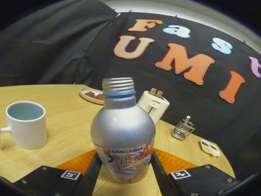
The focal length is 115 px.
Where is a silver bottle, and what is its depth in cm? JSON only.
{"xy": [122, 130], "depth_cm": 9.5}
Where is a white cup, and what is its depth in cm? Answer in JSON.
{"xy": [26, 124], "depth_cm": 13.1}
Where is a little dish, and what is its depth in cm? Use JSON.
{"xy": [210, 148], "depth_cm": 53.0}
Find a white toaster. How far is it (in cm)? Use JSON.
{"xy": [153, 105], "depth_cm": 50.4}
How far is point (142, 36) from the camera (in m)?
0.73
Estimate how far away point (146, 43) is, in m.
0.74
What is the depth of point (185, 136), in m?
0.53
